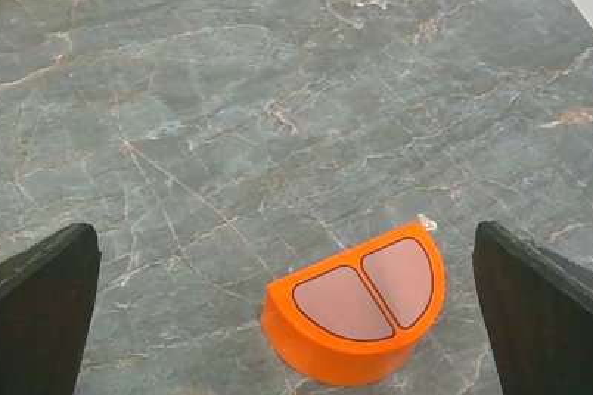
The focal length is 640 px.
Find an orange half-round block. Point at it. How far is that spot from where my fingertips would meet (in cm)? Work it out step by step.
Where the fingertips would meet: pixel (288, 236), depth ≈ 14.9 cm
Orange half-round block: pixel (350, 311), depth ≈ 21.0 cm
Ahead = object depth - fingertip depth = 21.0 - 14.9 = 6.1 cm
Right of the fingertips ≈ 2.0 cm
Down from the fingertips ≈ 3.2 cm
Total distance = sqrt(ahead^2 + right^2 + down^2) = sqrt(6.1^2 + 2.0^2 + 3.2^2) = 7.2 cm
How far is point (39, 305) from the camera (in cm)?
11.3
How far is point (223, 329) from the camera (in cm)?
23.4
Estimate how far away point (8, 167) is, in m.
0.266
